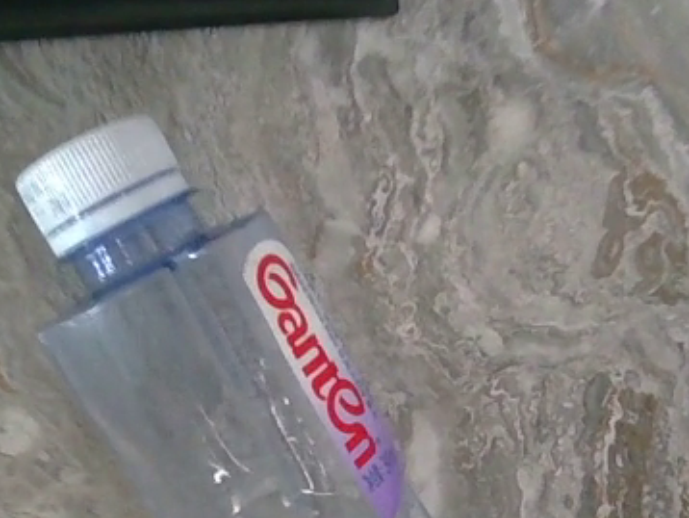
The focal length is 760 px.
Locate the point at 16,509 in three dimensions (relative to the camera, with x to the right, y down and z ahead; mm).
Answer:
(-76, 58, 168)

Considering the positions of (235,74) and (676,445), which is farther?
(676,445)

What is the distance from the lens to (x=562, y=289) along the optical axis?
250mm

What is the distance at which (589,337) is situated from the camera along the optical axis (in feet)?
0.83

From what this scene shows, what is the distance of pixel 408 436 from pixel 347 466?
0.230 feet

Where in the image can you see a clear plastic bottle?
(272, 465)

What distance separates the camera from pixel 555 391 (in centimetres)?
24.5

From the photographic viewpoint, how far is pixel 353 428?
153mm

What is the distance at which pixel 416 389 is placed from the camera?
0.22 metres

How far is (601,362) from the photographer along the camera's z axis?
0.26 m

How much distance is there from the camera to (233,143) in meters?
0.20

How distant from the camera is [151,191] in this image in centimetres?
14.8

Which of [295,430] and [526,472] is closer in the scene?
[295,430]

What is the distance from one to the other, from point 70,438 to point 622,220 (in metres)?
0.19

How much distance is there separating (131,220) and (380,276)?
91 millimetres

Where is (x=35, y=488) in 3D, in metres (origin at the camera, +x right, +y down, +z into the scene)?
(-0.073, 0.054, 0.170)

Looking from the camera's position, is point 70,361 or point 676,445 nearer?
point 70,361

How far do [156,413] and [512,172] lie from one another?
0.15 meters
